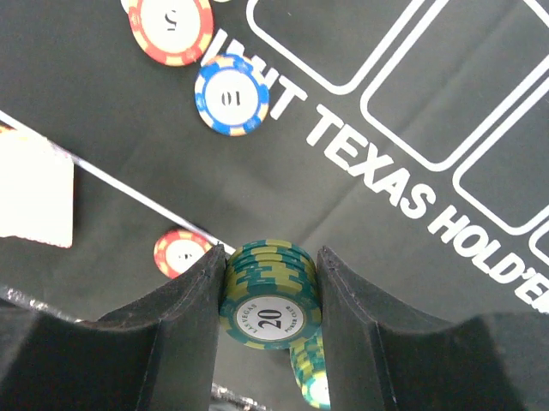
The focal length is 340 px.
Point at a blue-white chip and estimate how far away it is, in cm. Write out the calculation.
Position in the image: (232, 90)
Endpoints: (207, 65), (256, 127)
Span in the image = √((256 - 207)² + (127 - 65)²) = 79 px
Physical span ≈ 4.0 cm
Depth = focal length · physical span / span in the image = 340 · 4.0 / 79 = 17.2 cm
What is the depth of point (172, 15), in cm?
15.7
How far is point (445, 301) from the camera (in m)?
0.257
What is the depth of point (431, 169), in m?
0.210
